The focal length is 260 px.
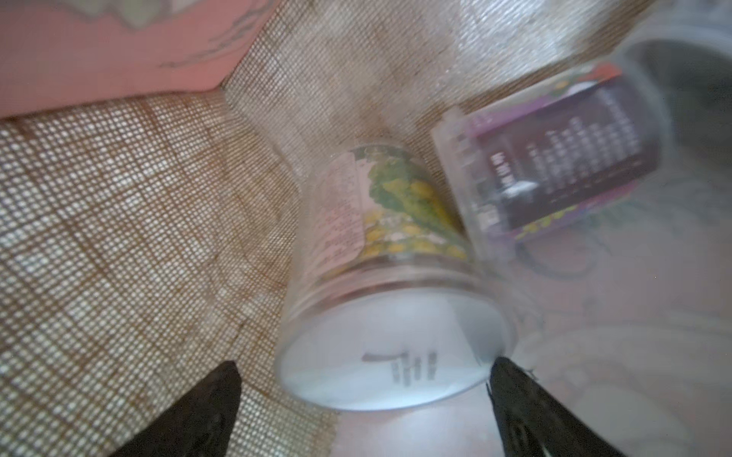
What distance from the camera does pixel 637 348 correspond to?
0.120m

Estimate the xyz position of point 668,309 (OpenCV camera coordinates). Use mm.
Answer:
(138, 35, 116)

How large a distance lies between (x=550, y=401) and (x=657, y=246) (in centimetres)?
10.4

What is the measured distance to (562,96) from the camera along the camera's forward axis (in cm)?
9.6

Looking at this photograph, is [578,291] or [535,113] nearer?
[535,113]

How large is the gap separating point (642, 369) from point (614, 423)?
0.028 meters

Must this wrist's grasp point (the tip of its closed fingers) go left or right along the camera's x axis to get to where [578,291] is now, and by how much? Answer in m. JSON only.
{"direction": "right", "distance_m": 0.112}

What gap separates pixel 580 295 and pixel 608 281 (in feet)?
0.045

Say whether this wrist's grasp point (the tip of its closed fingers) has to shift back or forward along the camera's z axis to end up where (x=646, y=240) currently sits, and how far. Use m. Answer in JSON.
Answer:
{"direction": "forward", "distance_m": 0.026}

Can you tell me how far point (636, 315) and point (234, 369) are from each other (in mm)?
179

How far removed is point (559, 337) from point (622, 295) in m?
0.034

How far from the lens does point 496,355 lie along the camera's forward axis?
0.095 meters

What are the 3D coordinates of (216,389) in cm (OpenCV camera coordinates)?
(-4.7, 4.8, 8.1)

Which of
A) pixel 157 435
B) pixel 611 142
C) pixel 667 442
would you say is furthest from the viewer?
pixel 667 442

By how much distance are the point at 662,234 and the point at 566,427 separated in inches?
4.48

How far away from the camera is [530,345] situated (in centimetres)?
14.4

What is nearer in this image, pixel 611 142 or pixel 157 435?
pixel 157 435

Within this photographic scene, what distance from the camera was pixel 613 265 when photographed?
0.127 meters

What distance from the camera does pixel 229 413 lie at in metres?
0.090

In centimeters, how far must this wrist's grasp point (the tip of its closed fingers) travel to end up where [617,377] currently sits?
12.6

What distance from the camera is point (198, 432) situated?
0.074 m

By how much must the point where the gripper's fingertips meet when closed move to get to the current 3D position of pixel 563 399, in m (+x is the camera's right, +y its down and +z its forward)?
(0.104, 0.034, 0.038)

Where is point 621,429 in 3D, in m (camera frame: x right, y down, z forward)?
(0.122, 0.090, 0.121)

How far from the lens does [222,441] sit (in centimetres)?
8.5

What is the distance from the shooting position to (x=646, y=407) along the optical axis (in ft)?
0.383

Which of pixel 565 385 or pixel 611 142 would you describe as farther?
pixel 565 385

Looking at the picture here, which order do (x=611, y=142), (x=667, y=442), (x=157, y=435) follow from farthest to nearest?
(x=667, y=442) > (x=611, y=142) > (x=157, y=435)
